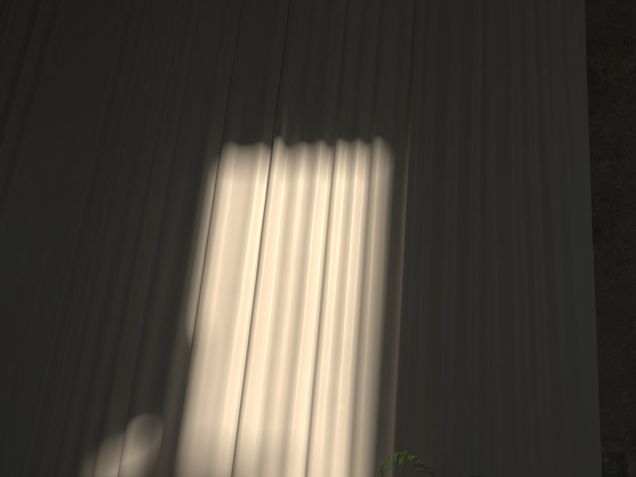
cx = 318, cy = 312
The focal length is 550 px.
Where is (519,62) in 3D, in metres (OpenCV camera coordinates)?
(1.96, -2.43, 5.30)

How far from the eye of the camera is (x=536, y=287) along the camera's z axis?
4693mm

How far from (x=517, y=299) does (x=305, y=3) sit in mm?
4070

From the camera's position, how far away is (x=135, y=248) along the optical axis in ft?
18.7

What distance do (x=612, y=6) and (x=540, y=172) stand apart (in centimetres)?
201

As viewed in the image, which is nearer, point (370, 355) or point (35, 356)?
point (370, 355)

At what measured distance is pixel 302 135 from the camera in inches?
221

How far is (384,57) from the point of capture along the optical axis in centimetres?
561

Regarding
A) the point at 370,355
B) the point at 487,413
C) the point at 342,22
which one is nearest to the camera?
the point at 487,413

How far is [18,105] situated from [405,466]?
20.2 ft

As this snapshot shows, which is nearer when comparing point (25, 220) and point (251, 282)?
point (251, 282)

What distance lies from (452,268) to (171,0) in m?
4.70

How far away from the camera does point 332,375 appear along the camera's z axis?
16.1ft

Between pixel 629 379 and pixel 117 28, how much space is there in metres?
6.71

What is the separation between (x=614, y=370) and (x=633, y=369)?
0.47ft

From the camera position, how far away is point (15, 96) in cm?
672

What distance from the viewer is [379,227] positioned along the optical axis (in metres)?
5.17

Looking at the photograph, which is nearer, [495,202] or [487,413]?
[487,413]

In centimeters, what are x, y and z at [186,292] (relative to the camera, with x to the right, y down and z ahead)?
(-131, -20, 541)

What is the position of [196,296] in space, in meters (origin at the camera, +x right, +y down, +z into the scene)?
(-1.22, -0.16, 5.47)

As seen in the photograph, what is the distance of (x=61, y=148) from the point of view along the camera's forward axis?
20.5 ft

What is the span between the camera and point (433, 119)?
536 cm

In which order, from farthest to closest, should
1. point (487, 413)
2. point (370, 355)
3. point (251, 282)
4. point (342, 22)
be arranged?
point (342, 22)
point (251, 282)
point (370, 355)
point (487, 413)
